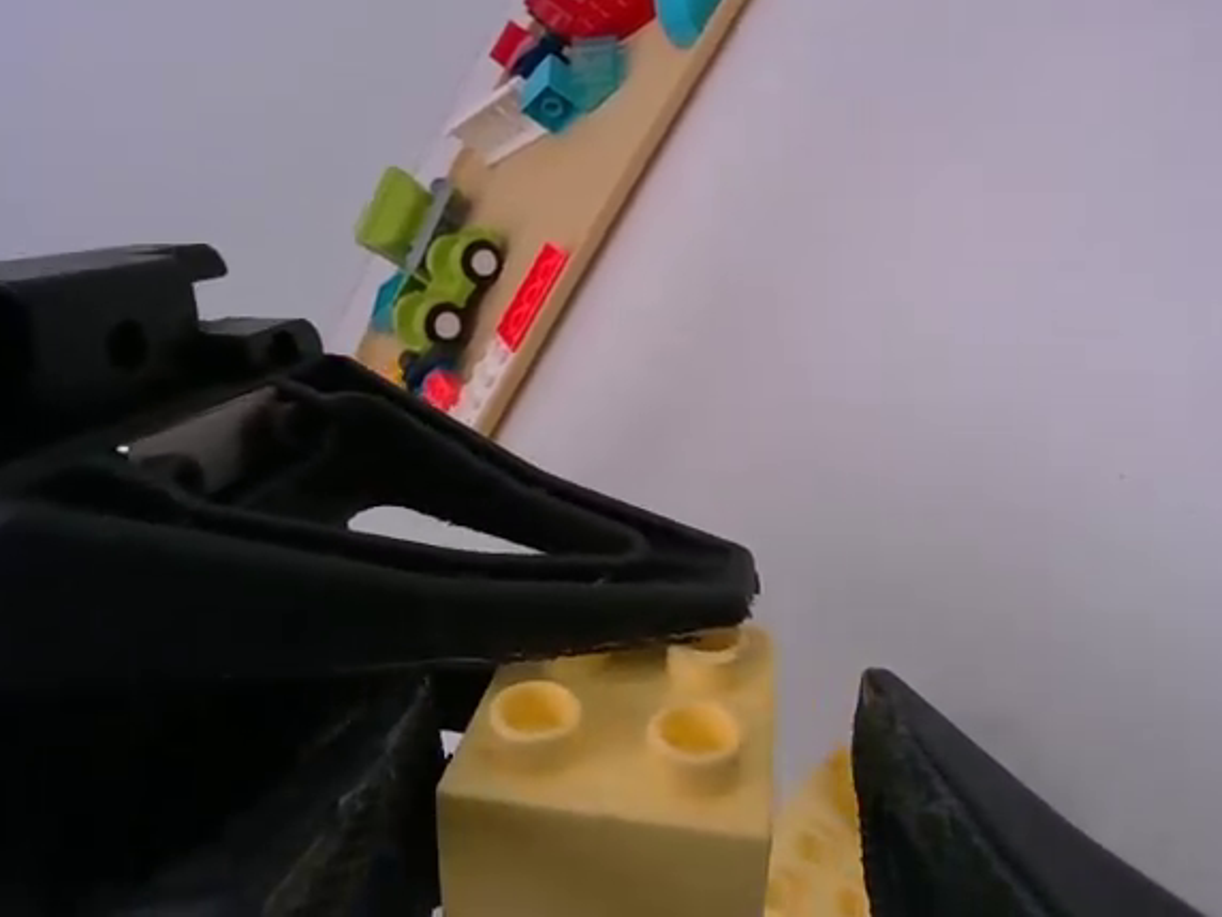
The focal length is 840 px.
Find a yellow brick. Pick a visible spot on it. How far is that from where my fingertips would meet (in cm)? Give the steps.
Where the fingertips would meet: at (649, 721), depth ≈ 9.5 cm
Yellow brick: at (605, 789), depth ≈ 8.2 cm
Ahead = object depth - fingertip depth = 8.2 - 9.5 = -1.3 cm
Right of the fingertips ≈ -0.4 cm
Down from the fingertips ≈ 0.2 cm
Straight-line distance = sqrt(ahead^2 + right^2 + down^2) = sqrt((-1.3)^2 + (-0.4)^2 + 0.2^2) = 1.4 cm
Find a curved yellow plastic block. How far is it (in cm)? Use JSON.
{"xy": [815, 862], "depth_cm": 21.2}
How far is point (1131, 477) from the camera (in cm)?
22.4
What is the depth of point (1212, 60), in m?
0.247
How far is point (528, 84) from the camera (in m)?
0.534
